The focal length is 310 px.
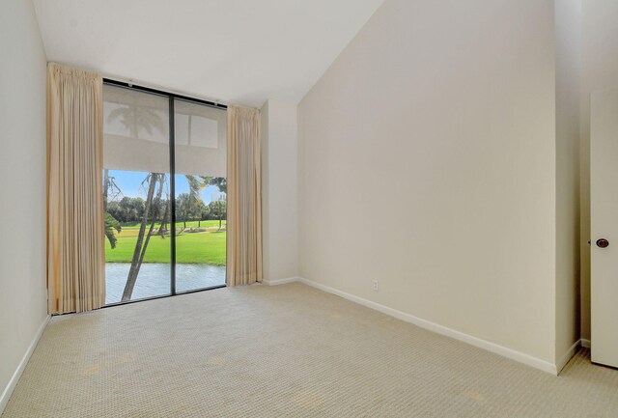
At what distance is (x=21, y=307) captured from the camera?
7.02ft

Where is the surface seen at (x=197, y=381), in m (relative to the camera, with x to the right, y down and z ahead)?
(-0.72, 1.12, 1.99)

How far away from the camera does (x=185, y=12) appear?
2961mm

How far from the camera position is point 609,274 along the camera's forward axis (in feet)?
7.14

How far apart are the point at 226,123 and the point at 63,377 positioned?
3.45 metres

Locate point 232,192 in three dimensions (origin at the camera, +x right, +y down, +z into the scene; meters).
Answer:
(-1.08, -0.23, 4.29)

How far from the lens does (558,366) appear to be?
6.93 ft

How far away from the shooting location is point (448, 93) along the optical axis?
2.73 m

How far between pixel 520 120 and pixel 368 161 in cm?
153

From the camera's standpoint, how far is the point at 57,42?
2963 millimetres

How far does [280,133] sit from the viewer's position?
15.0ft

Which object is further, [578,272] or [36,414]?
[578,272]

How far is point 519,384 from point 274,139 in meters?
3.82

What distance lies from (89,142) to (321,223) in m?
2.87

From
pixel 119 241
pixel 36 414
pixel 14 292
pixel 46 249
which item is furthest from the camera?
pixel 119 241

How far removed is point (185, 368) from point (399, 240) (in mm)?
2194

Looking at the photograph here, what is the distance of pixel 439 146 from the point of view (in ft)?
9.12

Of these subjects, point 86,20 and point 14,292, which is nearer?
point 14,292

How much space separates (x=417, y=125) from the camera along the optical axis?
298 centimetres

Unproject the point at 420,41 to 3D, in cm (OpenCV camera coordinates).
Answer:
(108, -162, 296)

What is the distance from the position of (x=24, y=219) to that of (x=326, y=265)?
3.08m

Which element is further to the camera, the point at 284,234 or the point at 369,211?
the point at 284,234

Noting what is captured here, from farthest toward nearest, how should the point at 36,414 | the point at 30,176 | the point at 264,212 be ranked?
the point at 264,212, the point at 30,176, the point at 36,414
